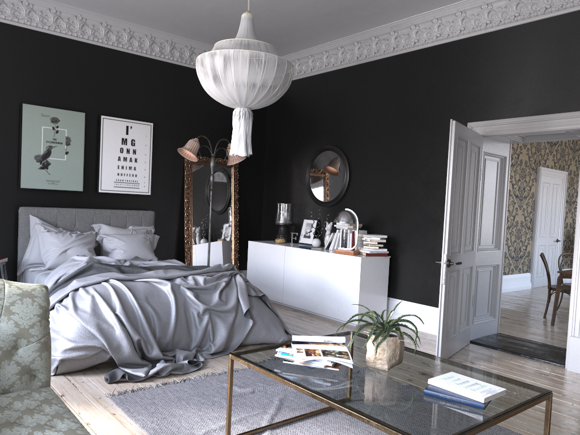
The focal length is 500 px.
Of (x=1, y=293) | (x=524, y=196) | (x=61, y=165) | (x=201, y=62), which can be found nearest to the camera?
(x=1, y=293)

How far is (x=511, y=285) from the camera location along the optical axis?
9905 mm

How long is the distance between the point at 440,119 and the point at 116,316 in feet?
14.1

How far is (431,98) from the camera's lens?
619 centimetres

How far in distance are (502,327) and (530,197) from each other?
456cm

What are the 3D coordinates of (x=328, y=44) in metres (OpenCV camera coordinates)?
(0.57, -2.71, 7.44)

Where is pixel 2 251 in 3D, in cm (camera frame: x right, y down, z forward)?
(-358, 30, 626)

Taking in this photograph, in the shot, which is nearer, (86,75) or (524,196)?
(86,75)

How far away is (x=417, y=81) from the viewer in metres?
6.35

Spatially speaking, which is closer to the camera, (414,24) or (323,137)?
(414,24)

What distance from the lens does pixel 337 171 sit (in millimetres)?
7378

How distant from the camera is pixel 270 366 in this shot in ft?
9.29

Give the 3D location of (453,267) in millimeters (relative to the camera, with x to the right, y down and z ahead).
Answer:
(1654, 399, 5066)

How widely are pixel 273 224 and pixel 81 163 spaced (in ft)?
10.6

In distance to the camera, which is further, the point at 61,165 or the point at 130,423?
the point at 61,165

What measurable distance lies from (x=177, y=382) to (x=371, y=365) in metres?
1.89

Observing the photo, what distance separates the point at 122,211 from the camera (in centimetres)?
705

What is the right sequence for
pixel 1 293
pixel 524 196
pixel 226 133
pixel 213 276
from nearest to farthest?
pixel 1 293
pixel 213 276
pixel 226 133
pixel 524 196

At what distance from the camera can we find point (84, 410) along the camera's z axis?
344 centimetres

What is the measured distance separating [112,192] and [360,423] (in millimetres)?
5013

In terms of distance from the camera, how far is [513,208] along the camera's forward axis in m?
9.83

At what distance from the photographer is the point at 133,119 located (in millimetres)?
7160

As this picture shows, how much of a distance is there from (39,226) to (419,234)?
4710 mm
